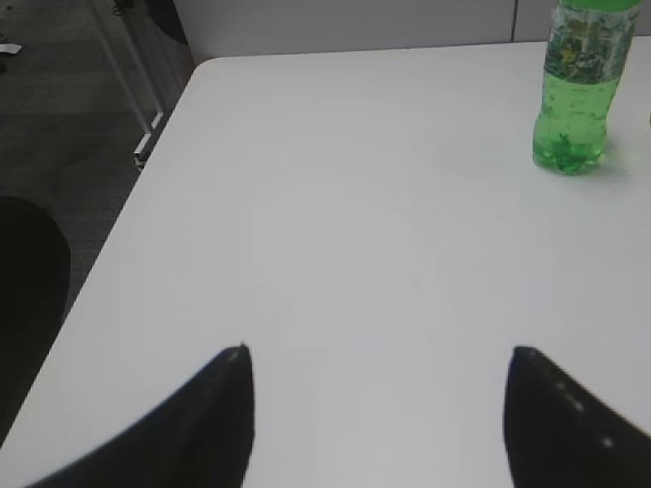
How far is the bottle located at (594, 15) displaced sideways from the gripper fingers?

To be in line with the bottle located at (594, 15), the fingertips should slide 14.4 centimetres to the right.

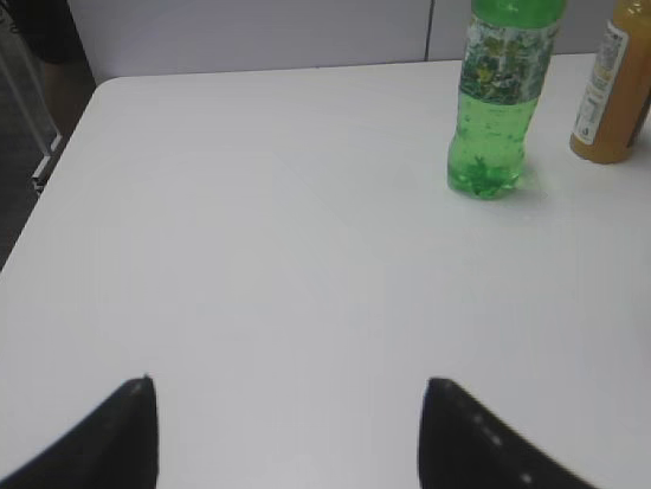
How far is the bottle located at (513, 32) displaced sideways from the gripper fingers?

To be in line with the bottle located at (513, 32), the fingertips should slide 14.4 centimetres to the right.

